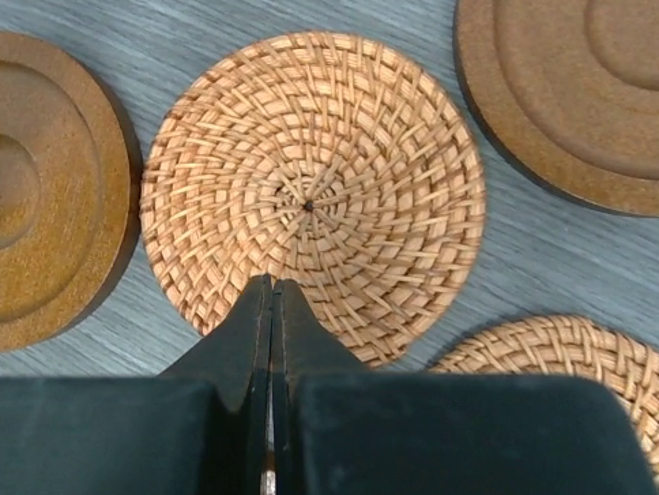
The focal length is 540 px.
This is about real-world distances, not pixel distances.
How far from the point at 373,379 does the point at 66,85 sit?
0.170 metres

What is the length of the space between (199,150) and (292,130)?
0.100 ft

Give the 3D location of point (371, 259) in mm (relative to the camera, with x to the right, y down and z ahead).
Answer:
(12, 4, 163)

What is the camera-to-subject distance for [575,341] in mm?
157

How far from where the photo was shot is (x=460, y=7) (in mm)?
153

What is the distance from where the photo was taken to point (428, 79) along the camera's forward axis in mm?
159

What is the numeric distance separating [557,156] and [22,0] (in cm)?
18.6

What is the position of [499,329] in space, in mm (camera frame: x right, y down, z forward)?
(49, 23, 160)

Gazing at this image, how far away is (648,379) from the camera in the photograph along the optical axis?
154 mm

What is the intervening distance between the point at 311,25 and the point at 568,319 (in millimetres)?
117

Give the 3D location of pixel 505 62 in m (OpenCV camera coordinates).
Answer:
(0.050, -0.053, 0.154)

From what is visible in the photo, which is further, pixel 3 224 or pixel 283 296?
pixel 3 224

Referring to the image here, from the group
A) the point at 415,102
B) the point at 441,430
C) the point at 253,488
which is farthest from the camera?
the point at 415,102

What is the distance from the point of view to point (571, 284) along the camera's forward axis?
6.37 inches

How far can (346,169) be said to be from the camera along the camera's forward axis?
163 millimetres

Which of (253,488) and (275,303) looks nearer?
(253,488)

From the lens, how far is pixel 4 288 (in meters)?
0.173

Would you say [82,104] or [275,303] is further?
[82,104]

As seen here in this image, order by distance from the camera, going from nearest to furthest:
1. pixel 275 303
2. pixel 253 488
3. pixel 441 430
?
1. pixel 441 430
2. pixel 253 488
3. pixel 275 303

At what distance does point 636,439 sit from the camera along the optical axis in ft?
0.111

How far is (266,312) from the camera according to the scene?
113mm

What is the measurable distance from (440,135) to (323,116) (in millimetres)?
35

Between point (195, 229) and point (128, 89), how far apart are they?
0.055 meters
